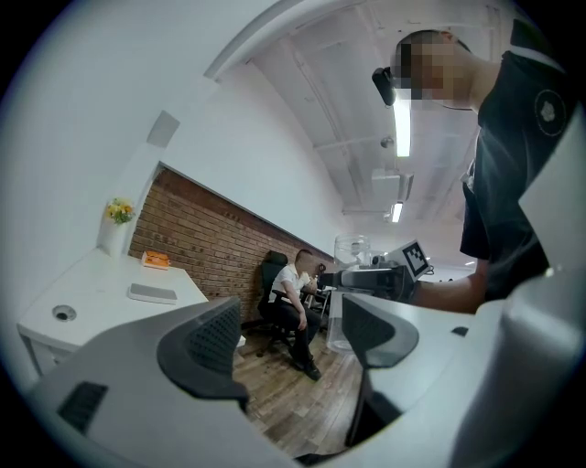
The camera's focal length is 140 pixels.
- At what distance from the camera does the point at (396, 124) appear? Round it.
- 120 centimeters.
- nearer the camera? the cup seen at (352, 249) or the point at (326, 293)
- The cup seen at (352, 249).
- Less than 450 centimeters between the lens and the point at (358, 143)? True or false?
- True.
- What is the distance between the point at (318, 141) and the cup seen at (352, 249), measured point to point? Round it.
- 254 centimeters.
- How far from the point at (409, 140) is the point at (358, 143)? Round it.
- 97 centimeters.
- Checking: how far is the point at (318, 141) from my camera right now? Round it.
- 213 centimeters.
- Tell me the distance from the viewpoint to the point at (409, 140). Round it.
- 131 centimeters.
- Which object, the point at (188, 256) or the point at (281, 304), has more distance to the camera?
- The point at (281, 304).
